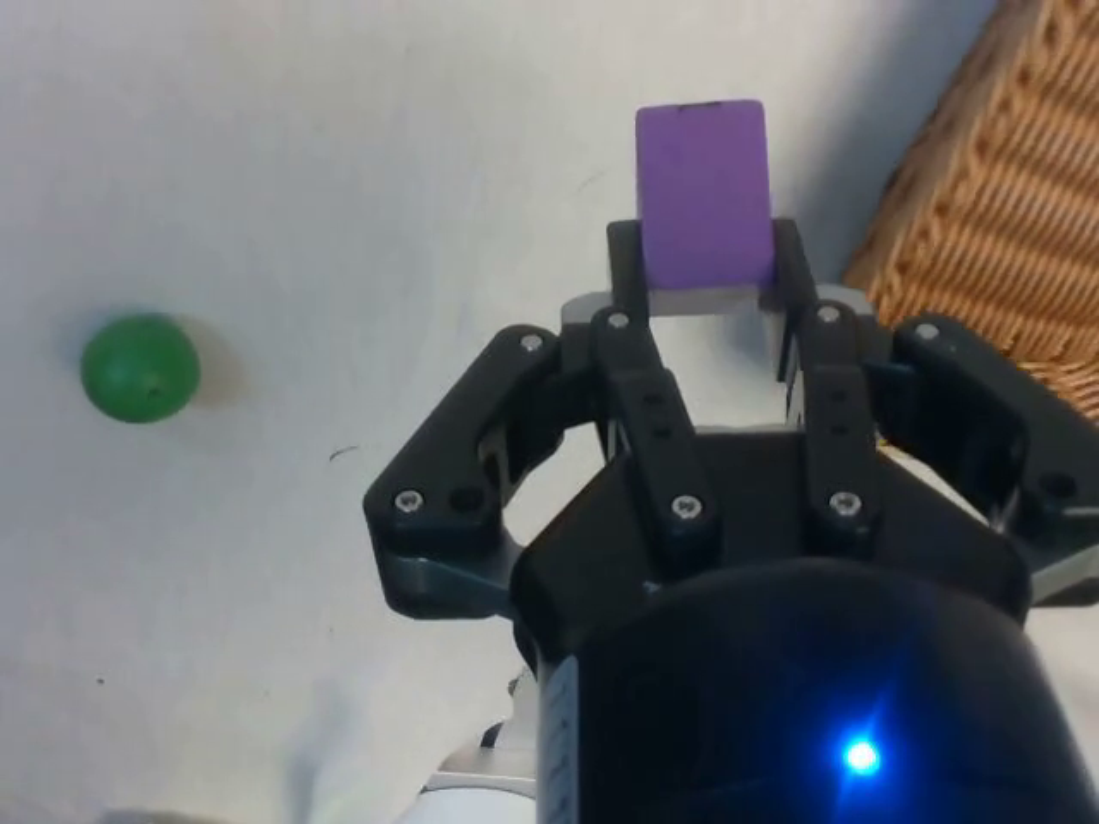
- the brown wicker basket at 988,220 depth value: 41.1 centimetres.
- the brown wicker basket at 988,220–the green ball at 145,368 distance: 33.3 centimetres.
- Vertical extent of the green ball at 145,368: 4.4 centimetres.
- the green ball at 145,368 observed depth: 40.7 centimetres.
